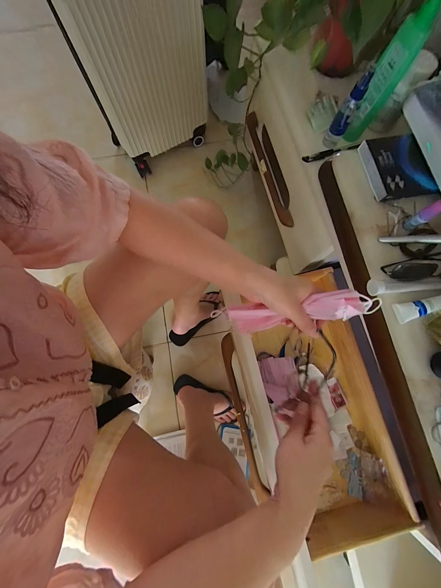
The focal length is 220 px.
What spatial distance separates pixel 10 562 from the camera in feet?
0.566

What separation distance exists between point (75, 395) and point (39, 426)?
4.6 centimetres

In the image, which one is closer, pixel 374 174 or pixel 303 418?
pixel 303 418

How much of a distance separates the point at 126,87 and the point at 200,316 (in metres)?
0.686

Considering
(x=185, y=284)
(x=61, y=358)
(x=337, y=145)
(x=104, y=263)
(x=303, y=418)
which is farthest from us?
(x=337, y=145)

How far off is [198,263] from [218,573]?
0.328 meters

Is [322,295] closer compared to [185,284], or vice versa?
[322,295]

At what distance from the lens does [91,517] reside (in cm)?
29.8

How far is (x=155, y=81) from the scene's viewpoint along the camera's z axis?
63.3 cm

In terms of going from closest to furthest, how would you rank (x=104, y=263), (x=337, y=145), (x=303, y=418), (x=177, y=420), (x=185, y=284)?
(x=303, y=418) → (x=104, y=263) → (x=185, y=284) → (x=337, y=145) → (x=177, y=420)

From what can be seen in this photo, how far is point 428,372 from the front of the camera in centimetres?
30.7

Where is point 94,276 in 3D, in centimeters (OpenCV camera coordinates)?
(-19.9, -2.8, 35.2)

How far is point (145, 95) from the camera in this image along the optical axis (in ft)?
2.162

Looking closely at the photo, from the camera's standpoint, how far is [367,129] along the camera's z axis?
0.470 meters

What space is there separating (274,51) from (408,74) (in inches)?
11.01

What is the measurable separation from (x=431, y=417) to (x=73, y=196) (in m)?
0.505

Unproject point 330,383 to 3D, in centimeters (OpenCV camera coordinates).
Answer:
(26.7, 21.6, 54.0)

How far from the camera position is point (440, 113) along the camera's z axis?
36.2 cm

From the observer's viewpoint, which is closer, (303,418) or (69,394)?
(69,394)

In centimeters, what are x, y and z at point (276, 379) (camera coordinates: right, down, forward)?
(13.2, 20.2, 52.9)

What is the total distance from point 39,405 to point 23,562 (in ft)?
0.406

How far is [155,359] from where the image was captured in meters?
0.761

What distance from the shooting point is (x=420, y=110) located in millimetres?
368
